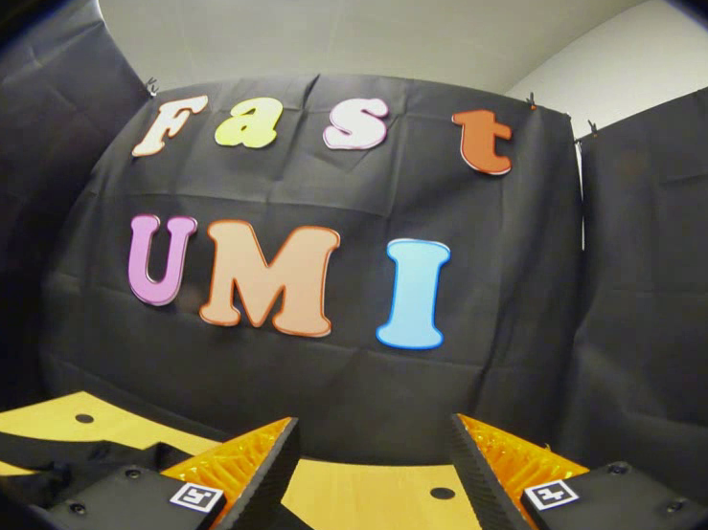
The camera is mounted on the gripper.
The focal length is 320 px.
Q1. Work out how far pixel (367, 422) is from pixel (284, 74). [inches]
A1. I get 52.2 inches.

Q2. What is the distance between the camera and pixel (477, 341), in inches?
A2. Its depth is about 30.6 inches.

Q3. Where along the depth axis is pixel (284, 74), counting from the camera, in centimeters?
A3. Roughly 94.0 centimeters.

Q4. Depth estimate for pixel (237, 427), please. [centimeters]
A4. 73.1 centimeters.

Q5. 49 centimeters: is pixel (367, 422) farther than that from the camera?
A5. Yes

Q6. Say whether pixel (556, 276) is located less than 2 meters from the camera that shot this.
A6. Yes

